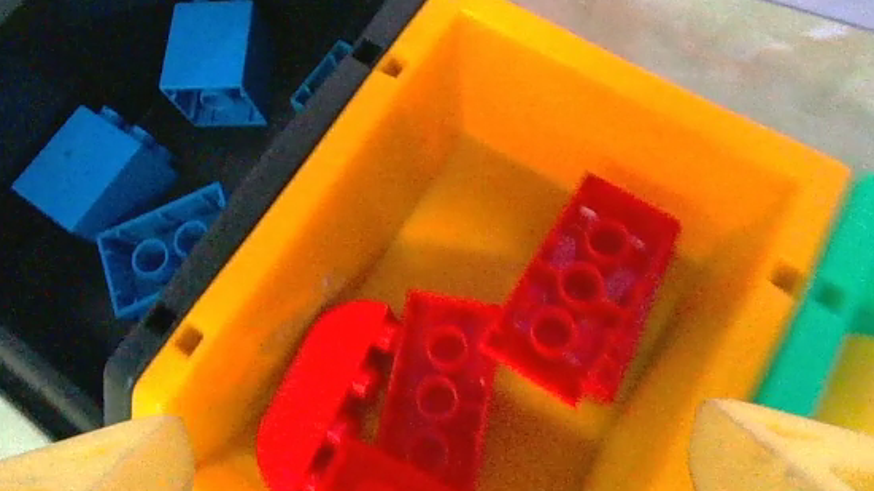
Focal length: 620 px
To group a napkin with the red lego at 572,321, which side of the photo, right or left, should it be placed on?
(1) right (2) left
1
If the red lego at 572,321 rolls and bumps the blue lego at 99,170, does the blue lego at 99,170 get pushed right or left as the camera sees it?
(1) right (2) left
2
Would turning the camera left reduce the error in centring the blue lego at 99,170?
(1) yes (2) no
1
